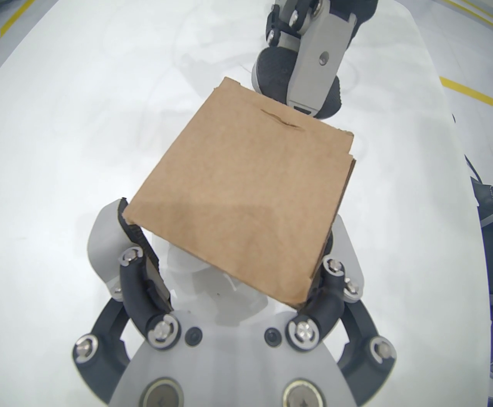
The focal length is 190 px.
Please work out how wide the brown carton is. (Unit: millimetres) 87
The brown carton — depth (millimetres)? 87
